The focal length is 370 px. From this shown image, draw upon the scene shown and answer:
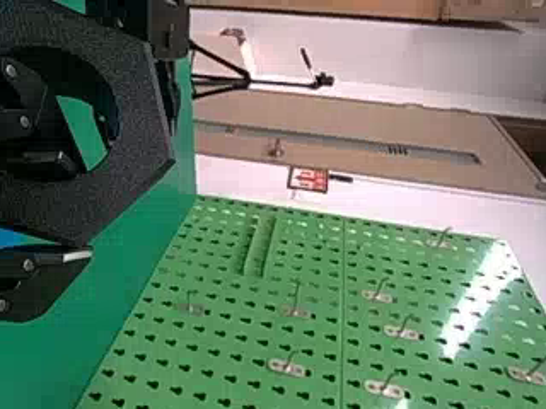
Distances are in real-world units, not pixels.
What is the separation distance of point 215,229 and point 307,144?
0.993 m

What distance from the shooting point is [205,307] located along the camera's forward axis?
88.4cm

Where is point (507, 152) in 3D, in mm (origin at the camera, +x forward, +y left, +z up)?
(1998, -1201, 268)

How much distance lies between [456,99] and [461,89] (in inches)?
5.96

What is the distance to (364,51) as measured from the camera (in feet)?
9.003

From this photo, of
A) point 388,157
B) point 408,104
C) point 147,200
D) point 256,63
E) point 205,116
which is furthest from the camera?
point 256,63

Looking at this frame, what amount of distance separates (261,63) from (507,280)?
2435mm

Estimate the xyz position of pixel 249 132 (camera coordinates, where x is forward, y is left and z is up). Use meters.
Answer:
(2.045, 0.133, 0.402)

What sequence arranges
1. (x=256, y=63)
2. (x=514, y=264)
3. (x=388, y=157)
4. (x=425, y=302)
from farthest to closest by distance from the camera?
(x=256, y=63)
(x=388, y=157)
(x=514, y=264)
(x=425, y=302)

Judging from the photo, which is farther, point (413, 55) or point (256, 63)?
point (256, 63)

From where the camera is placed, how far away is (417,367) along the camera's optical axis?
2.666 feet

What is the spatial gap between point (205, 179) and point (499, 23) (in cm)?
239.8

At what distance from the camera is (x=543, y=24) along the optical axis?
2651 mm

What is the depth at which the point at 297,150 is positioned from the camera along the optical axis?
6.153 feet

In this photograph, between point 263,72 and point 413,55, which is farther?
point 263,72

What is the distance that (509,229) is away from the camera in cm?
144.0

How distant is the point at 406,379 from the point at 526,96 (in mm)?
2656

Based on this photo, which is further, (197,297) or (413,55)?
(413,55)

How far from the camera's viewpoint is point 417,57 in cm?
269.2

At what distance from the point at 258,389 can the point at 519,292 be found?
0.747 m

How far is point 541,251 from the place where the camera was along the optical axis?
52.47 inches

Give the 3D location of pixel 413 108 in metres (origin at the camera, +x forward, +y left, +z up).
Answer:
(2.468, -0.902, 0.624)

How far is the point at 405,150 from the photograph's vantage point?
78.27 inches
